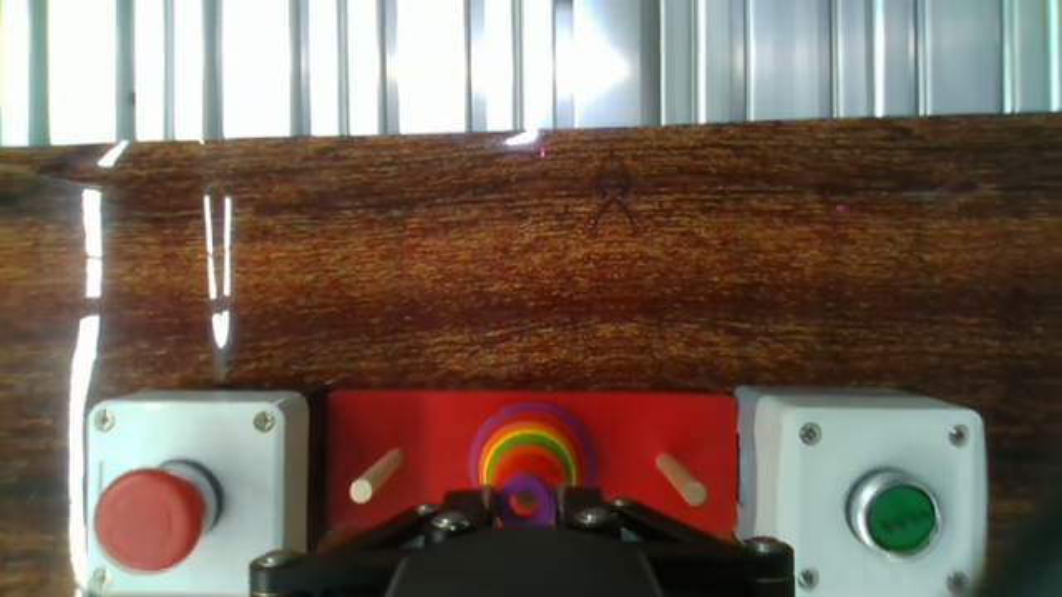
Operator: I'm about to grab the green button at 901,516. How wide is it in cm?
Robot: about 2.2 cm
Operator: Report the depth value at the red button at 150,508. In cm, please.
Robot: about 24.3 cm
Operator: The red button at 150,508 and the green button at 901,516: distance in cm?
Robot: about 24.7 cm
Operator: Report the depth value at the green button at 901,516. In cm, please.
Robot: about 25.3 cm
